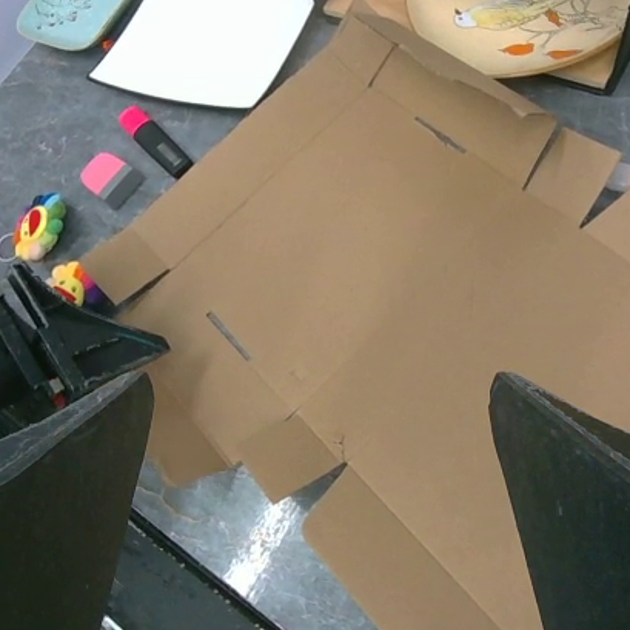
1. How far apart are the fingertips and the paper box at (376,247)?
14.3 inches.
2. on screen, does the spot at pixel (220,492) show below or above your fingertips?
Below.
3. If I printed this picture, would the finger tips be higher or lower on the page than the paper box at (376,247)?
Lower.
